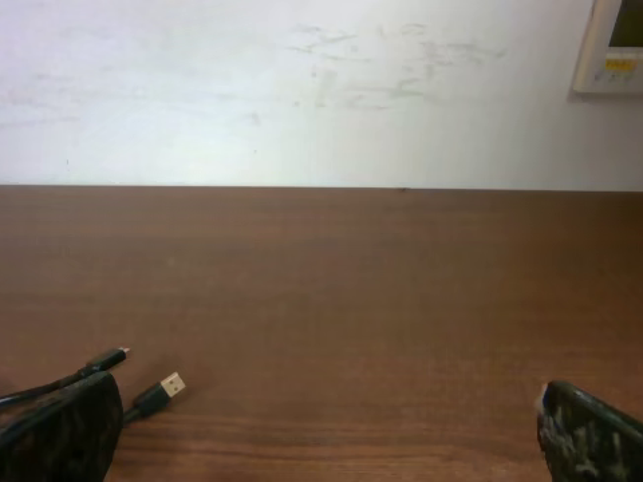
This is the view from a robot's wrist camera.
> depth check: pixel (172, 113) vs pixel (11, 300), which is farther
pixel (172, 113)
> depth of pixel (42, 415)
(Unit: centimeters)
7.2 cm
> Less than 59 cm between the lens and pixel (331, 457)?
yep
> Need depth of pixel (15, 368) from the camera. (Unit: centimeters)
33.0 cm
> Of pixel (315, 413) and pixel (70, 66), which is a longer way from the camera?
pixel (70, 66)
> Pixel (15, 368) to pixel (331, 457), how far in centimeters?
24.7 cm
